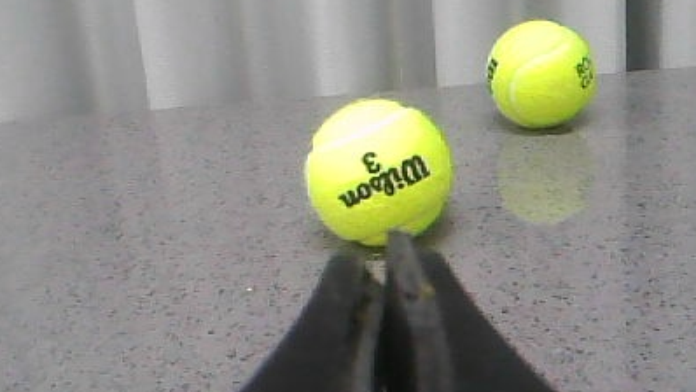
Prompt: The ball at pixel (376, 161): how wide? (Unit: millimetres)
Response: 66 millimetres.

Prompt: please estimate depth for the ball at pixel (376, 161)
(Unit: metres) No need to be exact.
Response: 0.37 metres.

